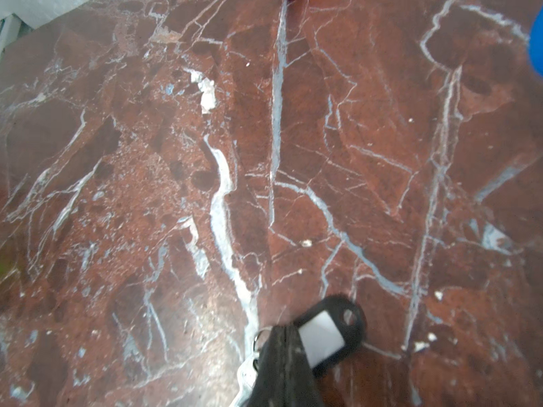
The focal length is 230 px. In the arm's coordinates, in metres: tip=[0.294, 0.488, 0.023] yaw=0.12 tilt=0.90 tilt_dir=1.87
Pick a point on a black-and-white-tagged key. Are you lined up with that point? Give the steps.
Black-and-white-tagged key: at (326, 336)
Going straight down, the gripper lands at: (283, 334)
Error right in the image: about 0.019 m
Error up in the image: about 0.000 m
Image right, in the arm's axes = (cos(yaw), sin(yaw)) = (cos(0.12), sin(0.12)) = (0.993, 0.120)
Image up, in the arm's axes = (-sin(yaw), cos(yaw)) = (-0.120, 0.993)
Move = error right * image right + error up * image up = 0.019 * (0.993, 0.120) + 0.000 * (-0.120, 0.993) = (0.019, 0.002) m
Target = tip + move = (0.294, 0.488) + (0.019, 0.002) = (0.313, 0.490) m
Length of the move = sqrt(0.019^2 + 0.002^2) = 0.019 m
Lined up (within 0.02 m)? 0.019 < 0.02, so yes
